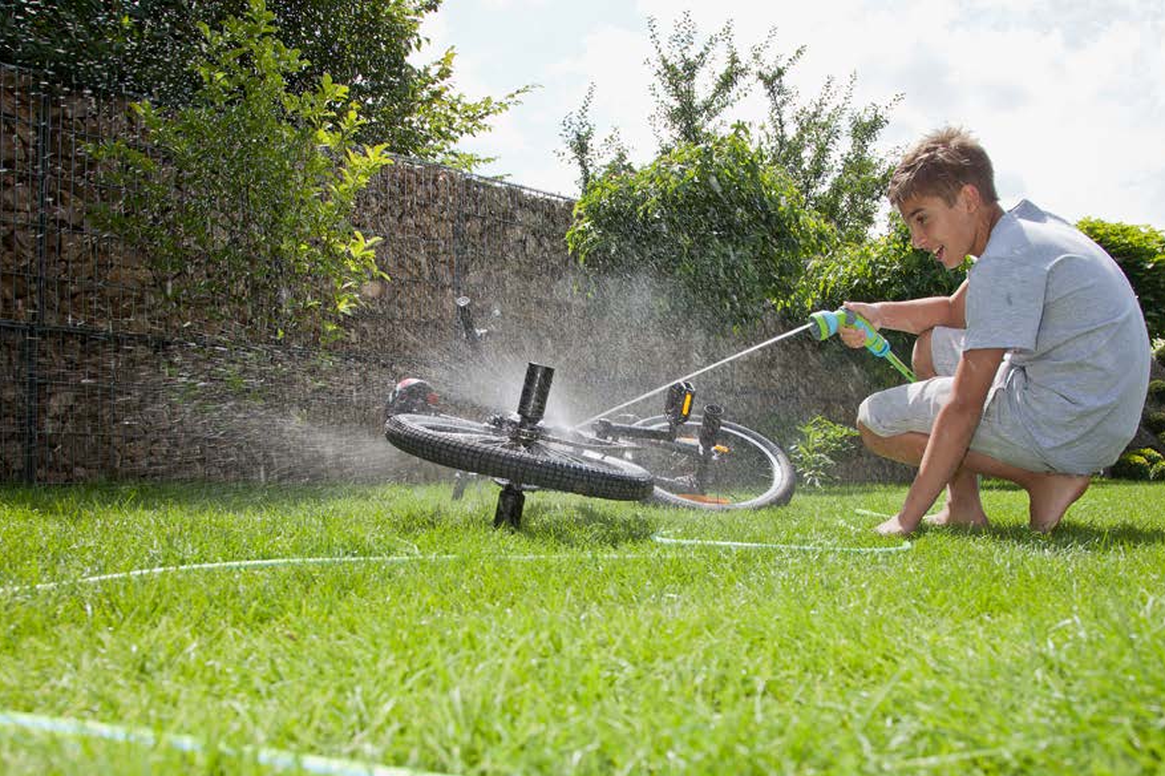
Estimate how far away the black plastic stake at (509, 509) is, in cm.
306.2
